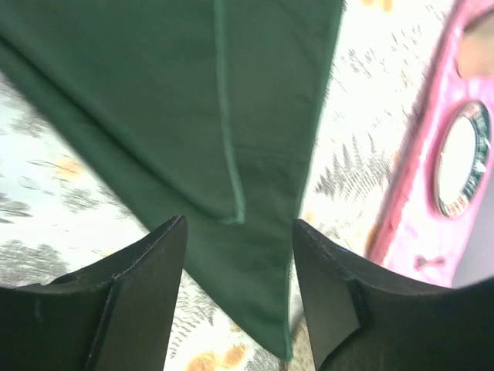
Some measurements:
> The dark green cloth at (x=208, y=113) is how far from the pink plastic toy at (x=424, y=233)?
0.461 m
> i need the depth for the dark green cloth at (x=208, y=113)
0.239 m
